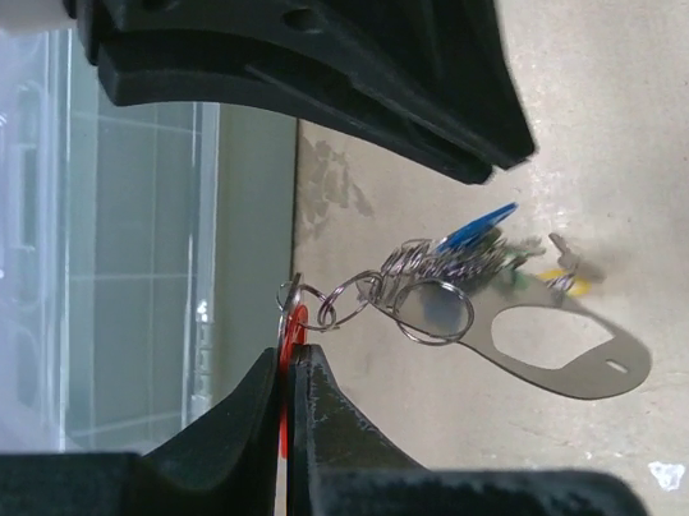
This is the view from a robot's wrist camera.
- Camera-to-spot at pixel (414, 170) range?
(A) 0.258 metres
(B) 0.425 metres
- B
- Find the difference in distance from the camera, the spot at pixel (391, 231) versus the spot at pixel (528, 340).
(A) 0.077 metres
(B) 0.051 metres
- A
- Estimate how far from the lens the spot at pixel (178, 176) is.
(A) 0.203 metres
(B) 0.099 metres
(C) 0.416 metres
- C
- Tell me the distance between the camera and the spot at pixel (596, 386).
(A) 0.112 metres
(B) 0.193 metres
(C) 0.065 metres
(D) 0.334 metres
- D
- In terms of distance to the camera, which is greater: the spot at pixel (522, 427) or the spot at pixel (350, 253)?
(A) the spot at pixel (350, 253)
(B) the spot at pixel (522, 427)
- A
